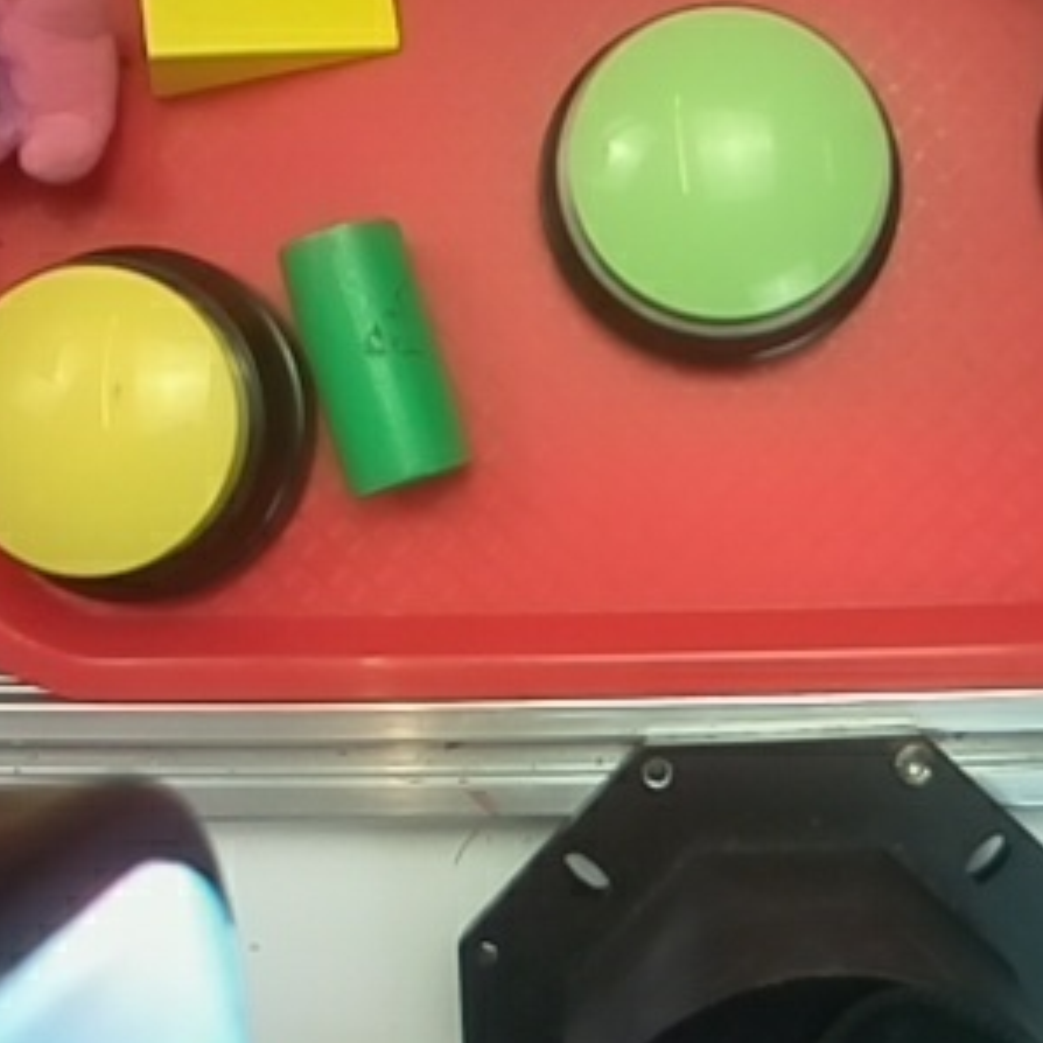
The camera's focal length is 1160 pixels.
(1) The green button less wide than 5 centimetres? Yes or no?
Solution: no
